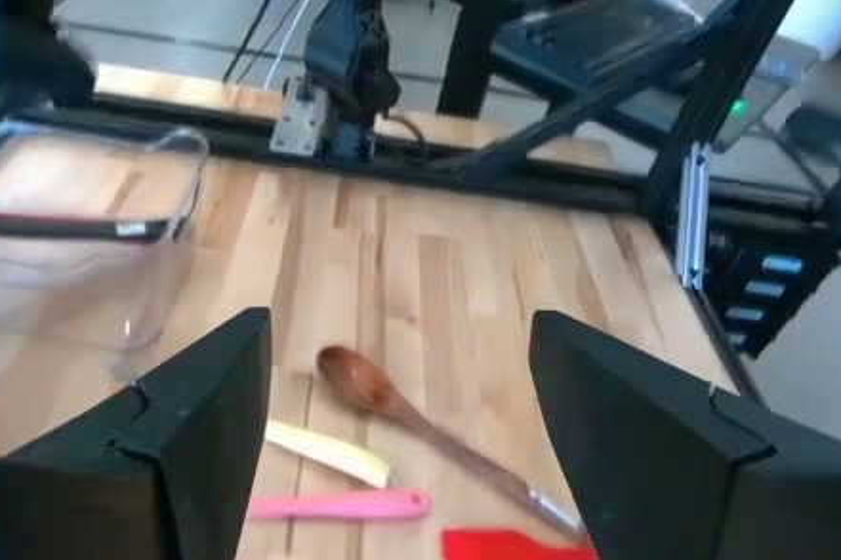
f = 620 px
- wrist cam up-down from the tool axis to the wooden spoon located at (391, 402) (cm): down by 22
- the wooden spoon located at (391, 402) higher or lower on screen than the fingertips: lower
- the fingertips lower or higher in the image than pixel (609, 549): higher
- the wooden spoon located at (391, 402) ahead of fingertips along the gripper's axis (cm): 29
